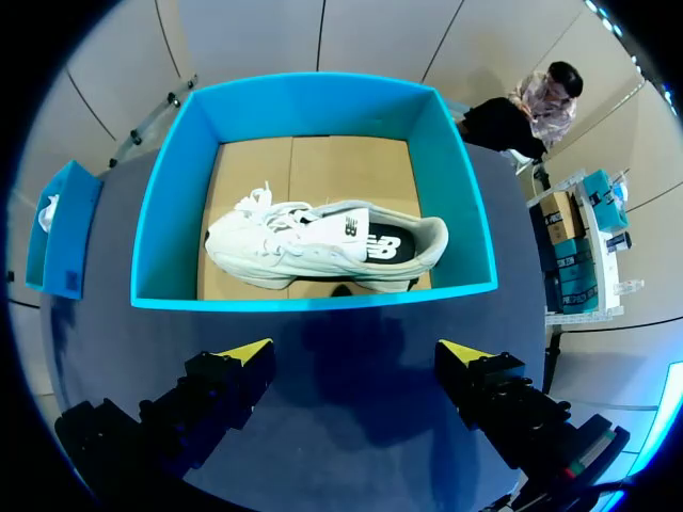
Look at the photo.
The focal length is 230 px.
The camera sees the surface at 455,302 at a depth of 335 mm.
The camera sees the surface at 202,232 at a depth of 286 mm.
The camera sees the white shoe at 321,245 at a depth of 202 mm.
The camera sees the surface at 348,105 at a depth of 285 mm.
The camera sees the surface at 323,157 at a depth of 343 mm.
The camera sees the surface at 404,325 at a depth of 314 mm.
